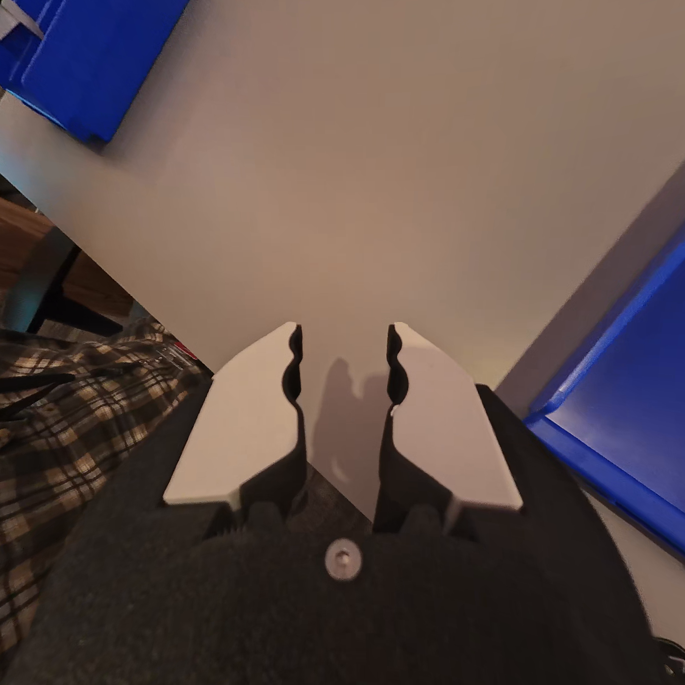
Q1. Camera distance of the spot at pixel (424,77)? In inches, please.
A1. 12 inches

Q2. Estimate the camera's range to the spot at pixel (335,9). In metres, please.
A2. 0.36 metres

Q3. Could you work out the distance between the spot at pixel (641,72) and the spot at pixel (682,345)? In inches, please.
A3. 9 inches

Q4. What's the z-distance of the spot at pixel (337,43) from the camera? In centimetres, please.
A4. 35 centimetres

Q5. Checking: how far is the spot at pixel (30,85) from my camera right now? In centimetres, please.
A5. 36 centimetres

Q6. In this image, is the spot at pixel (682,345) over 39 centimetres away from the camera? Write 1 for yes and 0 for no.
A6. 0

